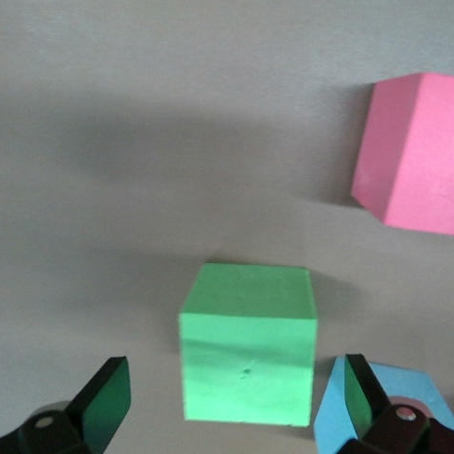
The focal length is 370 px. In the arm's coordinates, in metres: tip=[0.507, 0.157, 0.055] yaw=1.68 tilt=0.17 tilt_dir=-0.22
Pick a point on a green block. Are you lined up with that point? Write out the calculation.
Green block: at (247, 317)
Where the gripper would land: (238, 353)
Offset right in the picture ≈ 0.004 m
Offset up in the picture ≈ 0.019 m
Picture right, in the arm's axes = (cos(yaw), sin(yaw)) = (cos(1.68), sin(1.68)) = (-0.109, 0.994)
Picture up, in the arm's axes = (-sin(yaw), cos(yaw)) = (-0.994, -0.109)
Move = offset right × picture right + offset up × picture up = 0.004 × (-0.109, 0.994) + 0.019 × (-0.994, -0.109) = (-0.019, 0.002) m
Target = tip + move = (0.507, 0.157) + (-0.019, 0.002) = (0.488, 0.159) m
Distance to move = √((-0.019)² + 0.002²) = 0.019 m
Lined up (within 0.02 m)? 0.019 < 0.02, so yes
